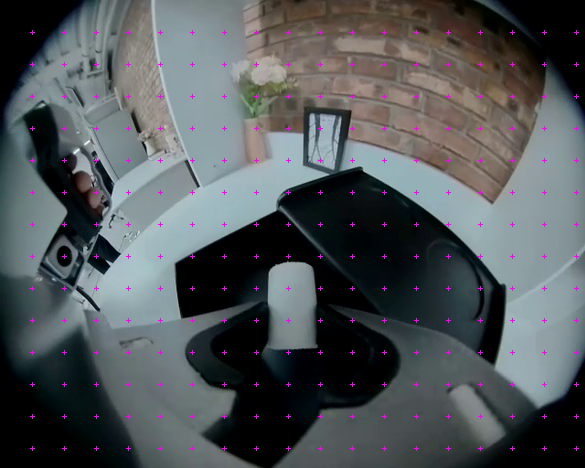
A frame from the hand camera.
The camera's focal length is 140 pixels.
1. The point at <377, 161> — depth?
Around 11.0 inches.
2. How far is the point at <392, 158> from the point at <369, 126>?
Around 4.8 inches.
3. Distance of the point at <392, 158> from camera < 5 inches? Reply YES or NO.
NO.
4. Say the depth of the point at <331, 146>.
Around 11.2 inches.
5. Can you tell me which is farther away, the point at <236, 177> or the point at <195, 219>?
The point at <236, 177>.
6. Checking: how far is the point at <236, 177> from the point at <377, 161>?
Around 14.2 inches.
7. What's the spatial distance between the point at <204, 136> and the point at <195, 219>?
Around 8.3 inches.
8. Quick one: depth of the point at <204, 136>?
Around 10.3 inches.
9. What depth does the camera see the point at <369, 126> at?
Around 11.4 inches.
